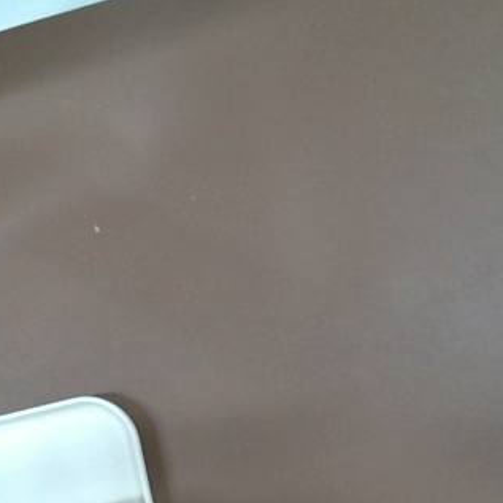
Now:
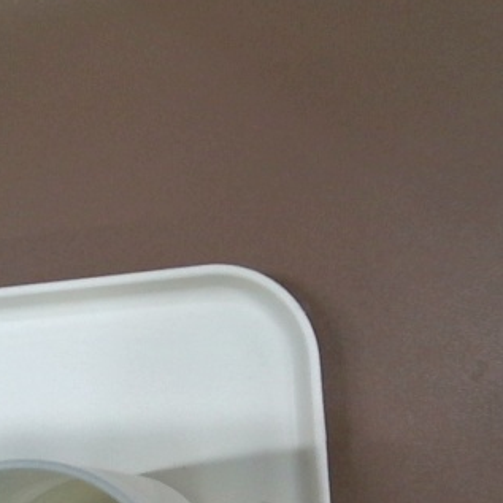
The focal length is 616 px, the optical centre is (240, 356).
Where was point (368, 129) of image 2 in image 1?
[150, 309]
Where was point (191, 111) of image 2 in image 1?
[56, 309]
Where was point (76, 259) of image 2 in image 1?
[8, 399]
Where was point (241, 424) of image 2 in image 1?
[106, 479]
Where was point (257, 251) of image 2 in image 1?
[102, 384]
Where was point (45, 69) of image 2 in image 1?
out of view
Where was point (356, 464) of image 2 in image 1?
[167, 491]
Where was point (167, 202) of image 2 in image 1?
[51, 362]
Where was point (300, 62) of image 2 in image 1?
[110, 275]
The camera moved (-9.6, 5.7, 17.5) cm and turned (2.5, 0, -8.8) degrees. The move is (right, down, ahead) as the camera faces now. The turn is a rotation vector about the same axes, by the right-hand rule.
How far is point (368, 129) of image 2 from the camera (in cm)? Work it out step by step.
In image 1: (150, 309)
Lens distortion: small
Corrected for the turn = (150, 309) rotated by (-2.5, 0, 8.8) degrees = (156, 323)
Parallax in x = 156 - 368 = -212 px
Pixels from centre = 156 - 240 = -84 px
Depth = (focal length * move right - pixels from centre * move ahead) / parallax = (616 * (-9.6) - (-84) * 17.5) / (-212) = (-5913.6 - (-1470)) / (-212) = -4443.6 / (-212) = 21.0 cm
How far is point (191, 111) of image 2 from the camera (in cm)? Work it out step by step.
In image 1: (56, 309)
Lens distortion: small
Corrected for the turn = (56, 309) rotated by (-2.5, 0, 8.8) degrees = (64, 308)
Parallax in y = 308 - 111 = 197 px
Pixels from centre = 308 - 356 = -48 px
Depth = (focal length * move down - pixels from centre * move ahead) / parallax = (616 * 5.7 - (-48) * 17.5) / 197 = (3511.2 - (-840)) / 197 = 4351.2 / 197 = 22.1 cm
